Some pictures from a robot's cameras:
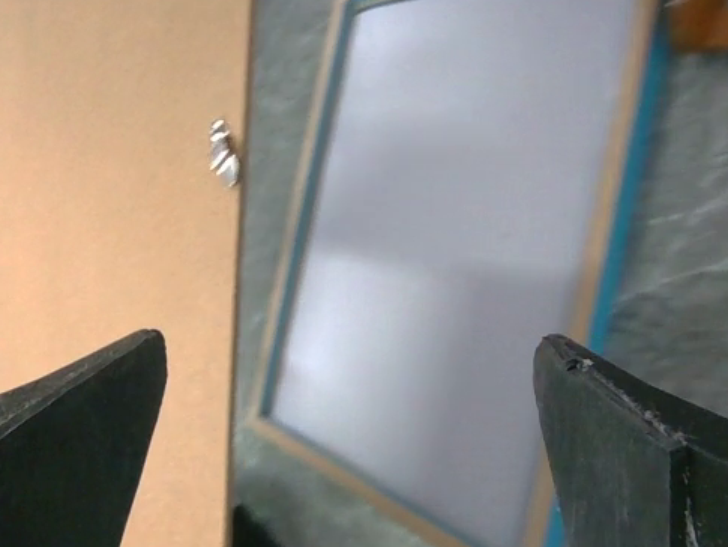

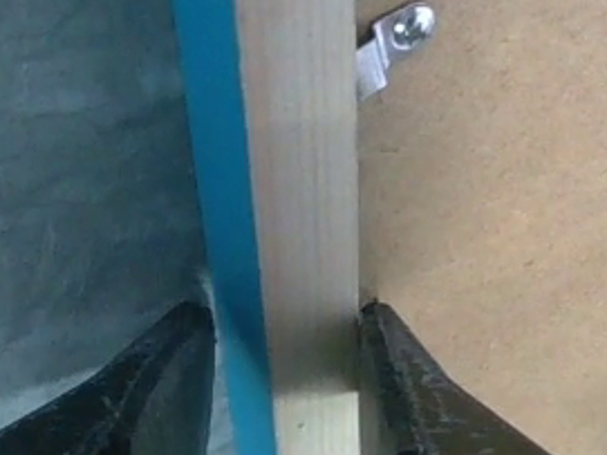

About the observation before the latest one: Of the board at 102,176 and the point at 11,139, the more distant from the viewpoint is the point at 11,139.
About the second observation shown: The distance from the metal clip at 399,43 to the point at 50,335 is six centimetres.
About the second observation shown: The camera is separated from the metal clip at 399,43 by thirteen centimetres.
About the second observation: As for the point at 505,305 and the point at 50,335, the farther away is the point at 505,305.
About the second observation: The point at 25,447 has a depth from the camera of nine centimetres.
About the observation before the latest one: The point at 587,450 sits eleven centimetres from the camera.
